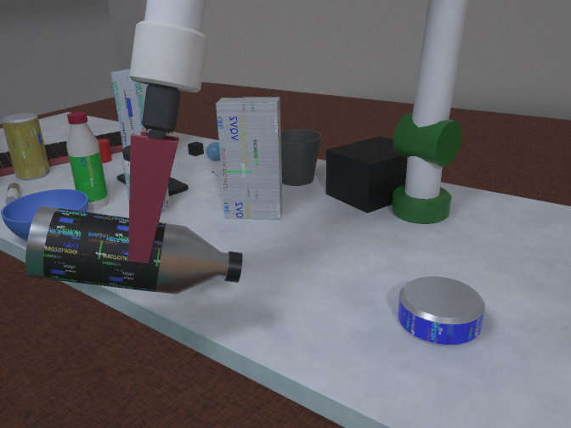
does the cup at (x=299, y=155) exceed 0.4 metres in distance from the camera Yep.
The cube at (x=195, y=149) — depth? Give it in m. Depth: 1.101 metres.
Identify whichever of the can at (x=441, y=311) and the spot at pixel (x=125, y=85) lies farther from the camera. The spot at pixel (x=125, y=85).
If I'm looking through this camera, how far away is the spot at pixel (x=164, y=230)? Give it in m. 0.477 metres.
